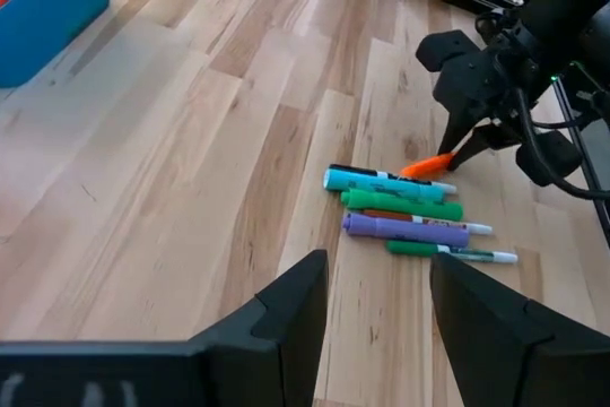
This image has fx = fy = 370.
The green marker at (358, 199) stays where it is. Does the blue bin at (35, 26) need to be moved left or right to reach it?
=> right
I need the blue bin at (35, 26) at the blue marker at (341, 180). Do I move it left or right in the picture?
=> right
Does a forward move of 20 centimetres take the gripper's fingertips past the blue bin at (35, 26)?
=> no
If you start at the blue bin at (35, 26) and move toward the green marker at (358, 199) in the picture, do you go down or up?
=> down
